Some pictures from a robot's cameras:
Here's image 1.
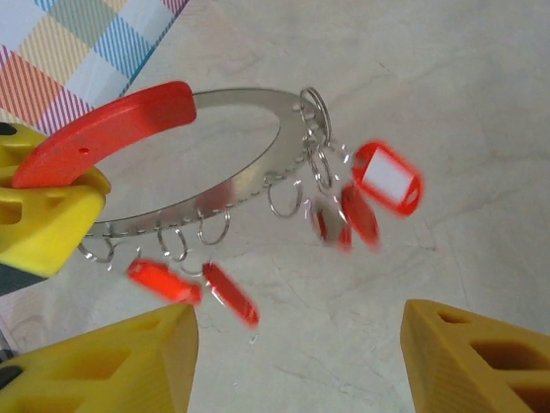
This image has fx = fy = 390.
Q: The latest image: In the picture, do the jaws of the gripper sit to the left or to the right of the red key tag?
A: Left.
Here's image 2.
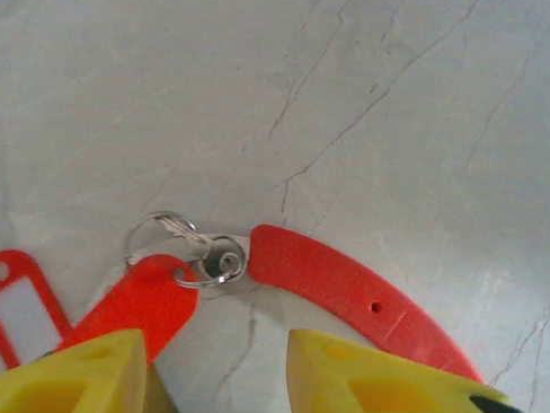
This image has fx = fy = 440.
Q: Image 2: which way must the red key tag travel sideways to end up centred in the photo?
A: Right.
